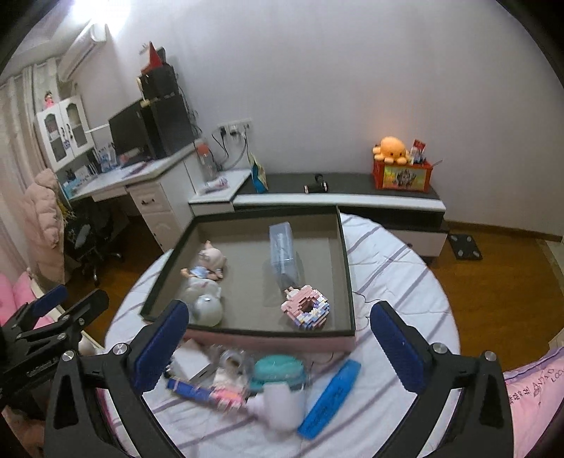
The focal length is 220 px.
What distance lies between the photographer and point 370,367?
205mm

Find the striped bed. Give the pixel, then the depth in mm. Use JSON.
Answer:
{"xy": [398, 278], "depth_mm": 289}

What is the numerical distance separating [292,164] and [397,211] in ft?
2.33

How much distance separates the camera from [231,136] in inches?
50.38

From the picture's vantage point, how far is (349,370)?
19.7 cm

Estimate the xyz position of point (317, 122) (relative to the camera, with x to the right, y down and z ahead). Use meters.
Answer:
(0.232, -0.694, 1.116)

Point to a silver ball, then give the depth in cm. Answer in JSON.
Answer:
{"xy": [209, 310], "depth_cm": 25.9}

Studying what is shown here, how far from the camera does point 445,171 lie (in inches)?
41.37

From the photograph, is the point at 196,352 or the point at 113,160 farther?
the point at 113,160

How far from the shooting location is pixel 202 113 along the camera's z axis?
3.955ft

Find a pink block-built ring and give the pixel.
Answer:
[306, 308]

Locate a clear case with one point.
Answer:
(282, 252)

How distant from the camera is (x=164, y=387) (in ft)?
0.69

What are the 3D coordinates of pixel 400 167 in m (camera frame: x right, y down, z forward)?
(0.638, -0.387, 0.951)

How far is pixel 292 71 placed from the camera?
938 millimetres

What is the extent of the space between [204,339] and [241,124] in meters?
1.31

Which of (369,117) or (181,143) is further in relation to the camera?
(181,143)

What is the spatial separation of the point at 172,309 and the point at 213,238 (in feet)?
1.16

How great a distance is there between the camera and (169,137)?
106.8 centimetres

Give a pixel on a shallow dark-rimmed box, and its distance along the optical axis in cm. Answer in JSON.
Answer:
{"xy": [343, 268], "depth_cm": 28.7}

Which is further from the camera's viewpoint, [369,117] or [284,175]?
[284,175]

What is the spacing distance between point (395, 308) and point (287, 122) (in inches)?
47.70
